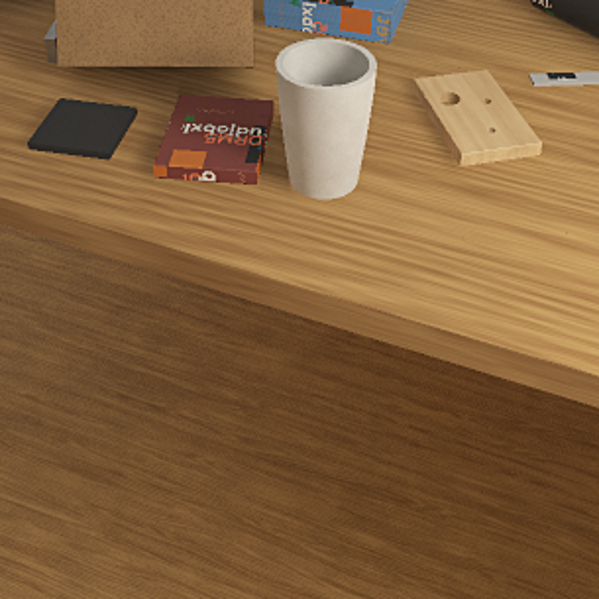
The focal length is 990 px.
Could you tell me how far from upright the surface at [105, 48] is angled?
31°
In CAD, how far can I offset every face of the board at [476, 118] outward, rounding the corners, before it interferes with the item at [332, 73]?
76 mm
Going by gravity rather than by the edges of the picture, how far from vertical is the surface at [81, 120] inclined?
90°
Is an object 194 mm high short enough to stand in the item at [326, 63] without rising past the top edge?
No
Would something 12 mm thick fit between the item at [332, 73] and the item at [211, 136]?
Yes
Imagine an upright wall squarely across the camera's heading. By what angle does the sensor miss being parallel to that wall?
44°
